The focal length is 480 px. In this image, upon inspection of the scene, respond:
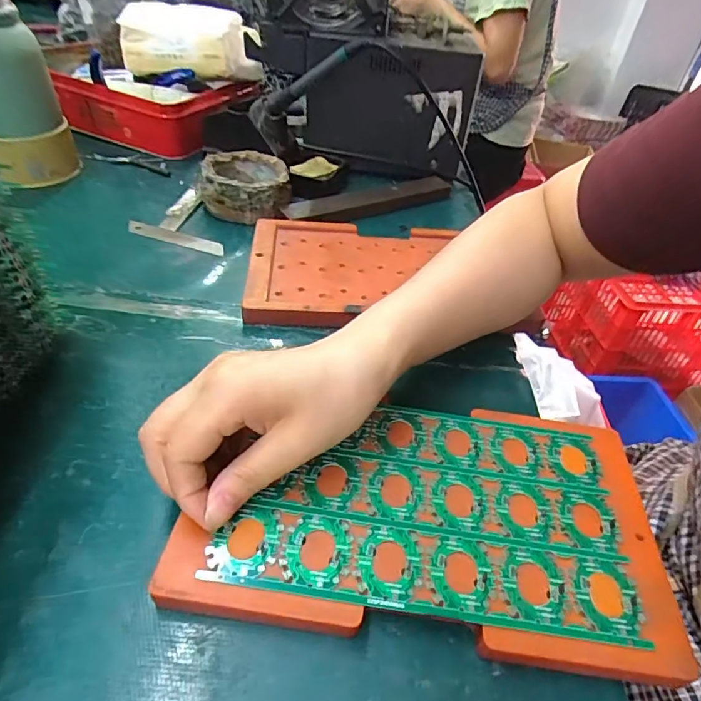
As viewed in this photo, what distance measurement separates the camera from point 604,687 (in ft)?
0.647

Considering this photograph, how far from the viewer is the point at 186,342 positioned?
343 millimetres

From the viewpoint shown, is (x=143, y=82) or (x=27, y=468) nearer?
(x=27, y=468)

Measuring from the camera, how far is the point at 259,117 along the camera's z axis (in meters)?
0.505

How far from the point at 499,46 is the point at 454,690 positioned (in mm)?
1213

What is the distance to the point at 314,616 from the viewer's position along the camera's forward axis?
199 mm

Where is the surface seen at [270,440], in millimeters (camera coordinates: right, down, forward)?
(-38, 43, 223)

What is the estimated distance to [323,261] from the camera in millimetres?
423

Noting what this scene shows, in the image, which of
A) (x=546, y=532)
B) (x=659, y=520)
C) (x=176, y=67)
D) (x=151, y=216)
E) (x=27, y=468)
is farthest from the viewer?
(x=176, y=67)

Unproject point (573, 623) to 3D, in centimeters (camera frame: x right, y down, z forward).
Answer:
(10.0, 12.3, 20.1)

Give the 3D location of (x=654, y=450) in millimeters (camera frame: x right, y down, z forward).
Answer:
(277, 93, 417)

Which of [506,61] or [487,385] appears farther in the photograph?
[506,61]

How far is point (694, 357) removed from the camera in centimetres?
111.7

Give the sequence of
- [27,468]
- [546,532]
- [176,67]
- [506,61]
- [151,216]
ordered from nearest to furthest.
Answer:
[546,532] < [27,468] < [151,216] < [176,67] < [506,61]

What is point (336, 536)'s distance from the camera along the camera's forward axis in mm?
226

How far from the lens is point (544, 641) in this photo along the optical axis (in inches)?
7.70

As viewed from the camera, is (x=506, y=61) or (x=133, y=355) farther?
(x=506, y=61)

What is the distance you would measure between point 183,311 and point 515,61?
1076 millimetres

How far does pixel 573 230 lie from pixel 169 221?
0.352m

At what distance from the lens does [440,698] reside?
0.189m

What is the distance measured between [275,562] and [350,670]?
0.056 meters

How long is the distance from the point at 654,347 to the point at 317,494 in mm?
1151

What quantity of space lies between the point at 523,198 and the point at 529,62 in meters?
1.011
